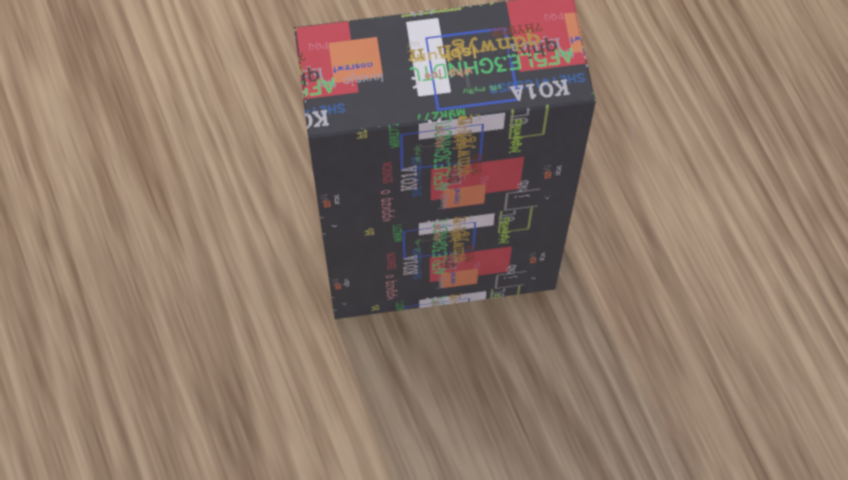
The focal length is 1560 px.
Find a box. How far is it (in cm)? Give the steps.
Pixel: (445, 150)
Opposite edges: (313, 173), (587, 136)
Size in the image = sqrt((587 - 313)^2 + (173 - 136)^2) = 276 px
Actual size: about 9.2 cm
Distance = focal length * actual size / size in the image = 1560 * 9.2 / 276 = 52.0 cm
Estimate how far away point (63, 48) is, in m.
0.70
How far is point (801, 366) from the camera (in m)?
0.64
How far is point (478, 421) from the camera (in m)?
0.63
